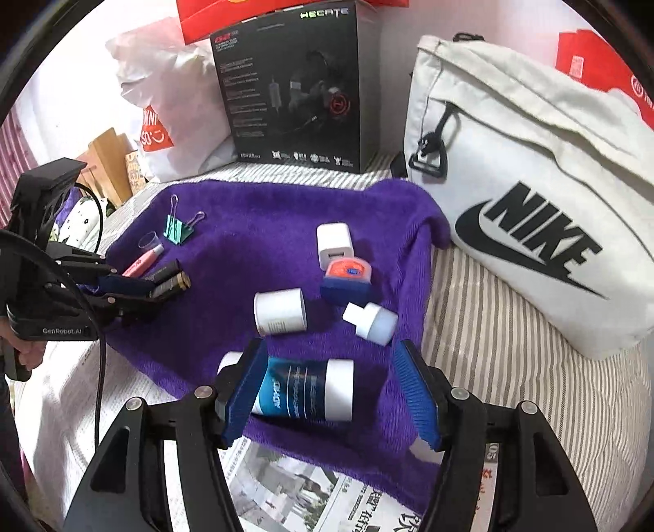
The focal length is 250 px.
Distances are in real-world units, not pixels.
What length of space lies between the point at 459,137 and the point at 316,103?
183mm

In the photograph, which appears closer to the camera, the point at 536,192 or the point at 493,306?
the point at 536,192

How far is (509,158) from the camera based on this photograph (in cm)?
13.2

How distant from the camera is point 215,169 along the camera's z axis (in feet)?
1.214

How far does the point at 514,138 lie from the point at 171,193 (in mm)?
381

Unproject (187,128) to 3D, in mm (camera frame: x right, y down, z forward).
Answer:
(-216, -222, 279)

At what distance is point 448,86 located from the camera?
145 mm

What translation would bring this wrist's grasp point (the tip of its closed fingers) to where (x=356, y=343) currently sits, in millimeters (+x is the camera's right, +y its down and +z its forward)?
(15, 8, 36)

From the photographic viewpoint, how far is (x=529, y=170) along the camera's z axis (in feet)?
0.407

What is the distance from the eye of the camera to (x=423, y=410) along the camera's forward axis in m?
0.076

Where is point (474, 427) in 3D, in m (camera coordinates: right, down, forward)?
(0.042, 0.044, 0.056)

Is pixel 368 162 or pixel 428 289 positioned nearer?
pixel 428 289

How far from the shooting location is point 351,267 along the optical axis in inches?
7.22

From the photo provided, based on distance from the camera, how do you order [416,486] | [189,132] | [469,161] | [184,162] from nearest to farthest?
[416,486] → [469,161] → [189,132] → [184,162]

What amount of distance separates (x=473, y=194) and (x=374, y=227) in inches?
3.60

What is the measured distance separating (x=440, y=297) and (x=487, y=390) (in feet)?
0.274

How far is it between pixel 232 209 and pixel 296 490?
0.896 ft

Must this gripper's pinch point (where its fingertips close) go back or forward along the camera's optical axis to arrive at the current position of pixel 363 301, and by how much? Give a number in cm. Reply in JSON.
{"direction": "forward", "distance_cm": 4.5}

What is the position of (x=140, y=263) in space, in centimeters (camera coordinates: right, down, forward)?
(-21.1, -1.6, 21.9)

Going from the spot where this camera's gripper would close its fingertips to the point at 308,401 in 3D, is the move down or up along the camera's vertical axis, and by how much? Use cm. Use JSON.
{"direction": "down", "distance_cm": 2.5}

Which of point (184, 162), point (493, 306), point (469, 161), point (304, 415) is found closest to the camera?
point (304, 415)

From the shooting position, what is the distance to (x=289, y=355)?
0.535 feet

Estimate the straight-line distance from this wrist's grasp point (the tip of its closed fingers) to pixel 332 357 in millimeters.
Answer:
35

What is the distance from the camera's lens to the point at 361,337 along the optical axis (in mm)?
168

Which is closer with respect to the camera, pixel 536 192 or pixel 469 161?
pixel 536 192

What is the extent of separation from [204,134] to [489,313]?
1.420ft

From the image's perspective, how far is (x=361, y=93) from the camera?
22.8cm
